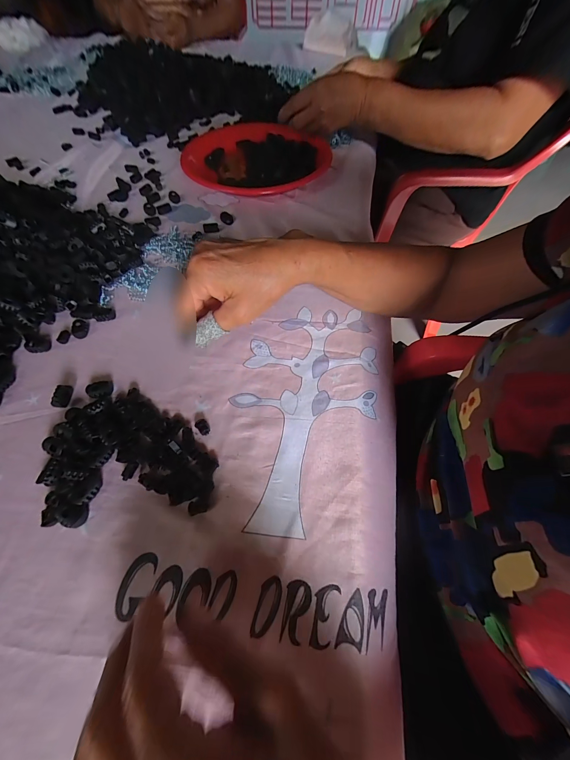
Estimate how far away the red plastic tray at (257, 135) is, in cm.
51.5
